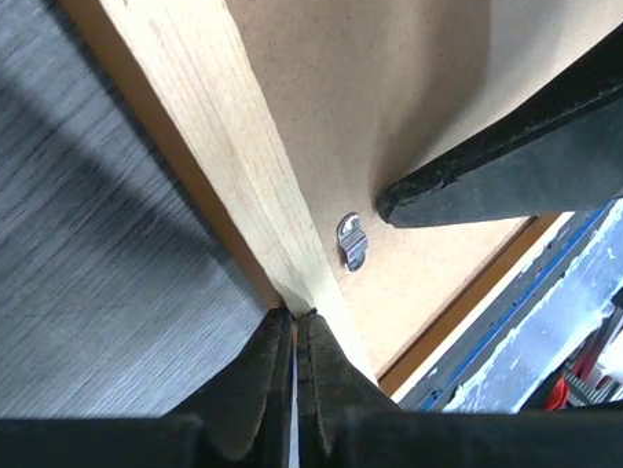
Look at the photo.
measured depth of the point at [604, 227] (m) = 0.463
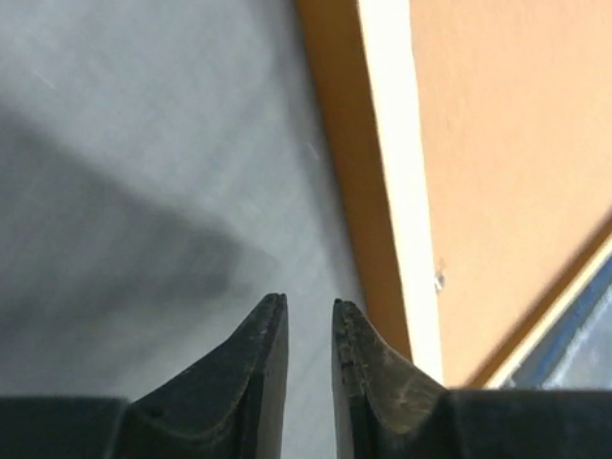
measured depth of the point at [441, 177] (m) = 0.194
